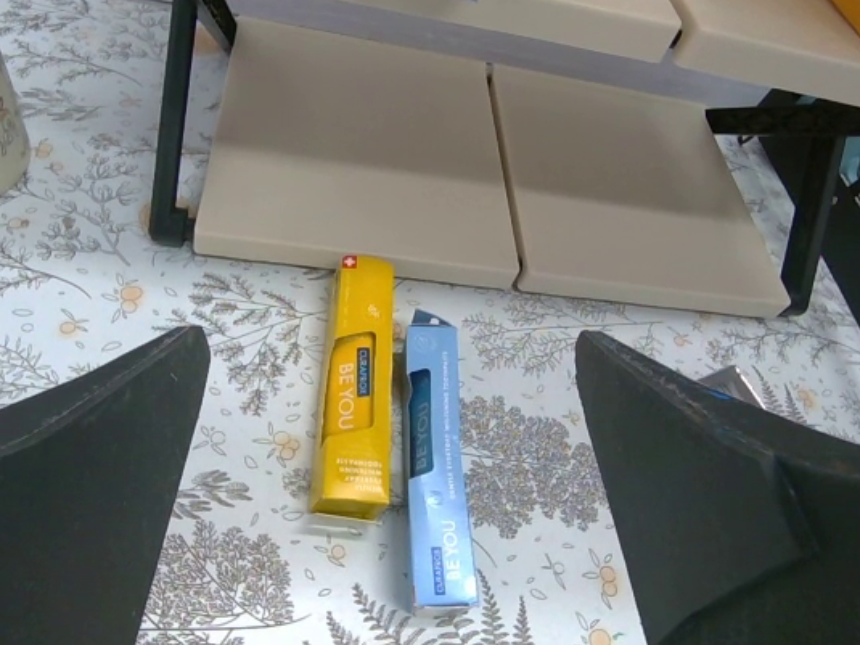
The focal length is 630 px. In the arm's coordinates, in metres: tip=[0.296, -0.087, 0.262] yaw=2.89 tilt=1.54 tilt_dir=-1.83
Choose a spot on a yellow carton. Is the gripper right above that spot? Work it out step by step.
Yellow carton: pixel (352, 435)
Where the gripper would land: (277, 569)
Offset right in the picture ≈ 0.031 m
Offset up in the picture ≈ 0.064 m
Picture right, in the arm's axes = (cos(yaw), sin(yaw)) = (cos(2.89), sin(2.89)) = (-0.969, 0.249)
Picture up, in the arm's axes = (-sin(yaw), cos(yaw)) = (-0.249, -0.969)
Move = offset right × picture right + offset up × picture up = 0.031 × (-0.969, 0.249) + 0.064 × (-0.249, -0.969) = (-0.046, -0.054) m
New position = tip + move = (0.296, -0.087) + (-0.046, -0.054) = (0.250, -0.141) m
Length of the move = √((-0.046)² + (-0.054)²) = 0.071 m
Lined up (within 0.02 m)? 0.071 ≥ 0.02, so no
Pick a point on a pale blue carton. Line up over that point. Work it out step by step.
Pale blue carton: pixel (438, 507)
Where the gripper would land: (277, 569)
Offset right in the picture ≈ 0.078 m
Offset up in the picture ≈ 0.027 m
Picture right, in the arm's axes = (cos(yaw), sin(yaw)) = (cos(2.89), sin(2.89)) = (-0.969, 0.249)
Picture up, in the arm's axes = (-sin(yaw), cos(yaw)) = (-0.249, -0.969)
Move = offset right × picture right + offset up × picture up = 0.078 × (-0.969, 0.249) + 0.027 × (-0.249, -0.969) = (-0.082, -0.007) m
New position = tip + move = (0.296, -0.087) + (-0.082, -0.007) = (0.214, -0.094) m
Length of the move = √((-0.082)² + (-0.007)²) = 0.082 m
Lined up to begin with (within 0.02 m)? 0.082 ≥ 0.02, so no
